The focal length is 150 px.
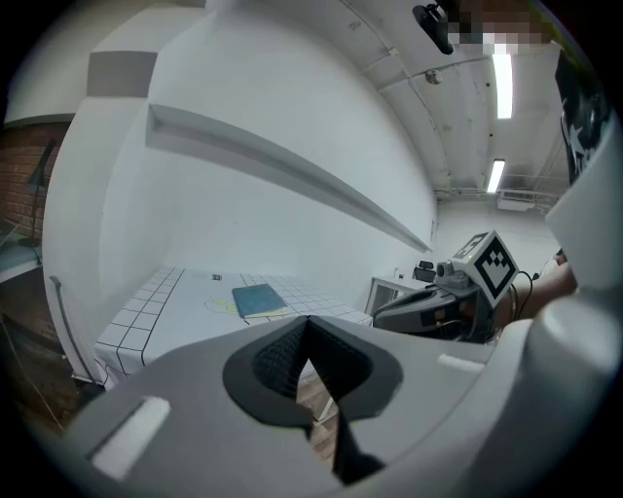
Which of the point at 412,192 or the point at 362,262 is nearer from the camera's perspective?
the point at 362,262

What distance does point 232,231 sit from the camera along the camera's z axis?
2.394 ft

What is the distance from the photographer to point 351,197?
124.1 centimetres

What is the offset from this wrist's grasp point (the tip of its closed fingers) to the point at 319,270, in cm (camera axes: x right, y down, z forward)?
(6.3, 13.1, 103.3)

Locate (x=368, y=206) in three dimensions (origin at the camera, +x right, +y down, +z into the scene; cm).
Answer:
(57.2, -40.6, 137.3)

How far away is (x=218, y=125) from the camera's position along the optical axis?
504 millimetres

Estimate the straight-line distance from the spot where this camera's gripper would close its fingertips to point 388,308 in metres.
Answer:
0.125

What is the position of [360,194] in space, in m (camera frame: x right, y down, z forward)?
(0.404, -0.434, 1.117)

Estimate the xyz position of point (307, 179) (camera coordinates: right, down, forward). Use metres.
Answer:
(-0.025, -0.471, 0.960)

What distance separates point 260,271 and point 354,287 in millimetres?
1023

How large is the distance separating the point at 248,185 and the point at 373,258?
146.0cm

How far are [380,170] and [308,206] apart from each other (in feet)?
2.951

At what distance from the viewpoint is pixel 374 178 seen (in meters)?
1.214

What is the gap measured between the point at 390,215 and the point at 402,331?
1.604m

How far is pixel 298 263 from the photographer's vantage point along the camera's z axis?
101.5cm

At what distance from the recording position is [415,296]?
190 mm

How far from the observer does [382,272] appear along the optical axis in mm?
1823

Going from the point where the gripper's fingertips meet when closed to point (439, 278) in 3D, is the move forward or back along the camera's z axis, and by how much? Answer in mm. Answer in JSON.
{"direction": "forward", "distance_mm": 64}

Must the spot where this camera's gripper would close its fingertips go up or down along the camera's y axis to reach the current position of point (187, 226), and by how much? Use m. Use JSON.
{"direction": "up", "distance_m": 0.158}

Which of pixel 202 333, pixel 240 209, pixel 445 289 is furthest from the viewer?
pixel 240 209

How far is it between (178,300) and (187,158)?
2.176 ft

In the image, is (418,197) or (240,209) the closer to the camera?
(240,209)

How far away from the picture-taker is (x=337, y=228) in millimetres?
1199

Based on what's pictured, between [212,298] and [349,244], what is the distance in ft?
3.778

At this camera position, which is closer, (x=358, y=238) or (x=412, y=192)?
(x=358, y=238)

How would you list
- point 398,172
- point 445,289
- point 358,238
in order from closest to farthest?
point 445,289 < point 358,238 < point 398,172

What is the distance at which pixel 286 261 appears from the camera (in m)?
0.957
